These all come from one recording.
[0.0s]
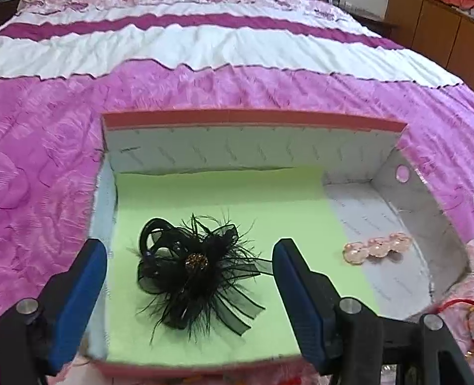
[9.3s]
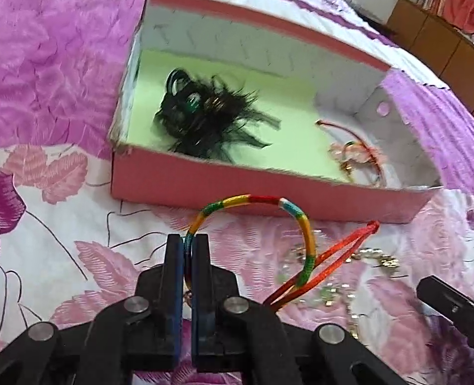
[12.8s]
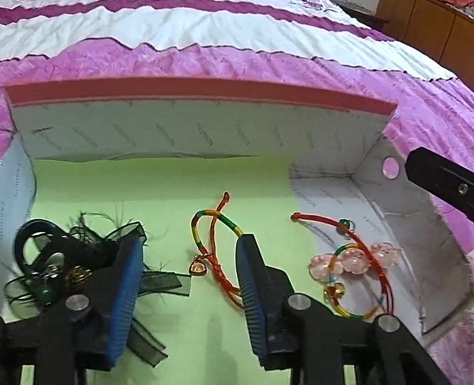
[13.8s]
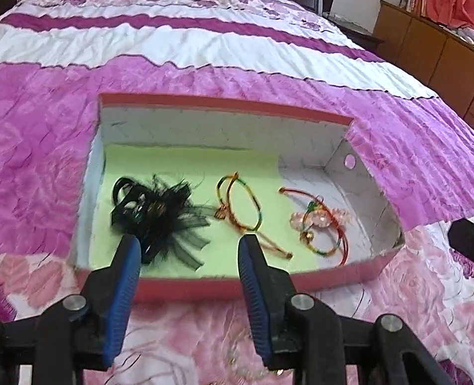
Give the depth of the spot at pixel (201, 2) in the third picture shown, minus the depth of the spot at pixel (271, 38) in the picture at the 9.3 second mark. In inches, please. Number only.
17.4
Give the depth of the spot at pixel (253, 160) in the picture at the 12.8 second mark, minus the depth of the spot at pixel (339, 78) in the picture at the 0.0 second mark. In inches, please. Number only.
-12.3
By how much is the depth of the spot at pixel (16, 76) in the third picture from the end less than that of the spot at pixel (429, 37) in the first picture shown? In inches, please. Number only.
53.5
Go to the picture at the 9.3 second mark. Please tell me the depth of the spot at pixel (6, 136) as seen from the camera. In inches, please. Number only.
6.4
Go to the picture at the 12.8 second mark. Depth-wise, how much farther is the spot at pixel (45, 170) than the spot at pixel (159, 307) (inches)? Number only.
1.1
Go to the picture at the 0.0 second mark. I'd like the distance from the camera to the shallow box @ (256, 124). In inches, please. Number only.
9.0
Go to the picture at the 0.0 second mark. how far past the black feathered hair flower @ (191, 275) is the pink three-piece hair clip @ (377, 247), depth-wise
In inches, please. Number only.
2.6
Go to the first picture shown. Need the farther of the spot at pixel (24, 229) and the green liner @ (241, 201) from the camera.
green liner @ (241, 201)
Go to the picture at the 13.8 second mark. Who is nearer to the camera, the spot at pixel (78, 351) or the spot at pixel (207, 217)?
spot at pixel (78, 351)
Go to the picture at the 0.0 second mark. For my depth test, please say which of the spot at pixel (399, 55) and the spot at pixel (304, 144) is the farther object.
spot at pixel (399, 55)
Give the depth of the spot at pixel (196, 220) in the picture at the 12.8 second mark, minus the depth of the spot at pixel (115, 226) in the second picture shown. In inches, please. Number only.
1.7
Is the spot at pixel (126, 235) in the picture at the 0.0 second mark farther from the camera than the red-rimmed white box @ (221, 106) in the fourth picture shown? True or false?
False.
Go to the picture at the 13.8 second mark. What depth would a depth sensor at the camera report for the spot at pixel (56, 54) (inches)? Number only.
18.7
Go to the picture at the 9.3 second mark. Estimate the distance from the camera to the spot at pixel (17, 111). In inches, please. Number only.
7.0
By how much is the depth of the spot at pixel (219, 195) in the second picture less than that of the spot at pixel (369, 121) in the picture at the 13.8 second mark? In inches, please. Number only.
13.7
